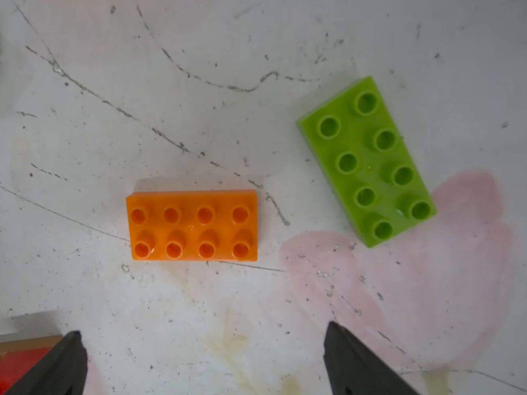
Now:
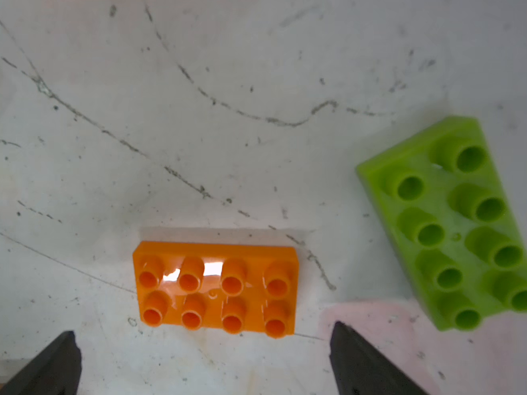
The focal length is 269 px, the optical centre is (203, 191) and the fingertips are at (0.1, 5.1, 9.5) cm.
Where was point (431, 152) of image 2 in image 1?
[344, 103]
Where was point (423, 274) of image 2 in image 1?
[348, 197]
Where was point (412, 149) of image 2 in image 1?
[331, 102]
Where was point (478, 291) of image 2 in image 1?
[389, 209]
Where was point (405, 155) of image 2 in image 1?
[326, 106]
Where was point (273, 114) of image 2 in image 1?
[232, 83]
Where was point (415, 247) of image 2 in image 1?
[340, 176]
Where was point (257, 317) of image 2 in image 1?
[226, 247]
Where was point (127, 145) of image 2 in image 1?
[122, 112]
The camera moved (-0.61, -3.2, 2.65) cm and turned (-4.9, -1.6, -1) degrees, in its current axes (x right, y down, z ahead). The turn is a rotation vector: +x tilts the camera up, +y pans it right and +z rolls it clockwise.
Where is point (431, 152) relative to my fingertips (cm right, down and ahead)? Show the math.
In image 1: (344, 103)
Lens distortion: small
With the camera's turn undone = (344, 103) rotated by (4.9, 1.6, 1) degrees = (360, 78)
Disparity in y = 78 - 152 = -74 px
Pixels from centre = 78 - 191 = -113 px
Depth = (focal length × move down - pixels from centre × move ahead) / disparity = (269 × (-3.2) - (-113) × 2.65) / (-74) = (-860.8 - (-299.45)) / (-74) = -561.35 / (-74) = 7.6 cm
Right of the camera = (x - centre x) × depth / focal length = (431 - 203) × 7.6 / 269 = 6.4 cm
Down from the camera = (y - centre y) × depth / focal length = (152 - 191) × 7.6 / 269 = -1.1 cm
Offset = (right, down, depth) - fingertips = (6.4, -1.1, 7.6) - (0.1, 5.1, 9.5) = (6.3, -6.2, -1.9) cm
Between the fingers? no
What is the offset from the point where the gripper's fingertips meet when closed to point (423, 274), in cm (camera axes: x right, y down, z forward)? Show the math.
In image 1: (348, 197)
Lens distortion: small
With the camera's turn undone = (348, 197) rotated by (4.9, 1.6, 1) degrees = (358, 177)
Disparity in y = 177 - 274 = -97 px
Pixels from centre = 177 - 191 = -14 px
Depth = (focal length × move down - pixels from centre × move ahead) / disparity = (269 × (-3.2) - (-14) × 2.65) / (-97) = (-860.8 - (-37.1)) / (-97) = -823.7 / (-97) = 8.5 cm
Right of the camera = (x - centre x) × depth / focal length = (423 - 203) × 8.5 / 269 = 7.0 cm
Down from the camera = (y - centre y) × depth / focal length = (274 - 191) × 8.5 / 269 = 2.6 cm
Offset = (right, down, depth) - fingertips = (7.0, 2.6, 8.5) - (0.1, 5.1, 9.5) = (6.9, -2.5, -1.0) cm
Between the fingers? no
